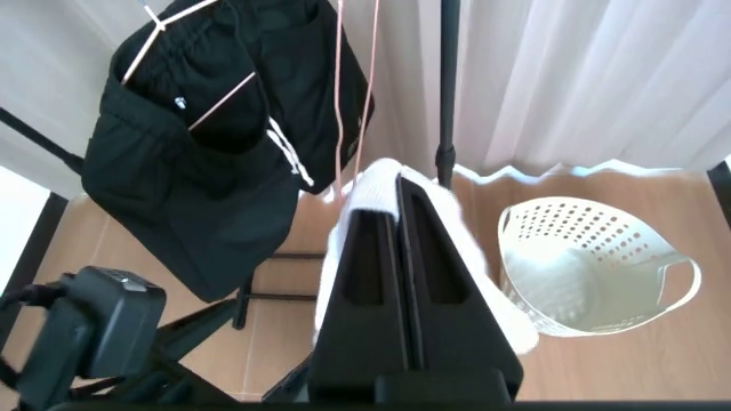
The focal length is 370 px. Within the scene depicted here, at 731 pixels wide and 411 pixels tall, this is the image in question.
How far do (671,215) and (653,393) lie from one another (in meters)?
0.629

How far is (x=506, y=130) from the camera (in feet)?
4.072

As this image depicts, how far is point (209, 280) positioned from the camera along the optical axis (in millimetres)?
752

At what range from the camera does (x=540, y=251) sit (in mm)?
1319

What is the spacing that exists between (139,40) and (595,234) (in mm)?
1282

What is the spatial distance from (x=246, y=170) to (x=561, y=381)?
45.33 inches

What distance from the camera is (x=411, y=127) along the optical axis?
124.4 cm

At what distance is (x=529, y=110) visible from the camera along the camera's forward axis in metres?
1.167

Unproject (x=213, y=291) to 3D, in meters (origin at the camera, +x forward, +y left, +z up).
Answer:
(0.770, 0.304, -0.178)

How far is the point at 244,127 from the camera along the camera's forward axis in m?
0.604

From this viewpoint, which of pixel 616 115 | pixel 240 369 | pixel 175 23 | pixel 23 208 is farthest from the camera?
pixel 23 208

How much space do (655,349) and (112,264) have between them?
206.2 centimetres

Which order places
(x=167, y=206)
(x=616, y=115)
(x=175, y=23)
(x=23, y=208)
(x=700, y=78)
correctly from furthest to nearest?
(x=23, y=208) → (x=616, y=115) → (x=700, y=78) → (x=167, y=206) → (x=175, y=23)

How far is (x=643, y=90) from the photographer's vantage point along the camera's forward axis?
3.397 ft

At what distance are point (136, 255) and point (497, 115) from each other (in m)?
1.566

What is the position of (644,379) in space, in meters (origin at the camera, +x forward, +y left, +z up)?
(1.122, -0.865, -0.529)

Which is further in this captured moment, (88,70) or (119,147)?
(88,70)

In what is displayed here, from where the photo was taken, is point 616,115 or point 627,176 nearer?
point 616,115

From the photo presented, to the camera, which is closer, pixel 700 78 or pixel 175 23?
pixel 175 23

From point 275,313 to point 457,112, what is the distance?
973mm

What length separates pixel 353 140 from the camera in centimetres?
82.5

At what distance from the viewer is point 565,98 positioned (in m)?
1.083

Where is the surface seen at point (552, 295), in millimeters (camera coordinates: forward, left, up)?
(1256, -650, -303)
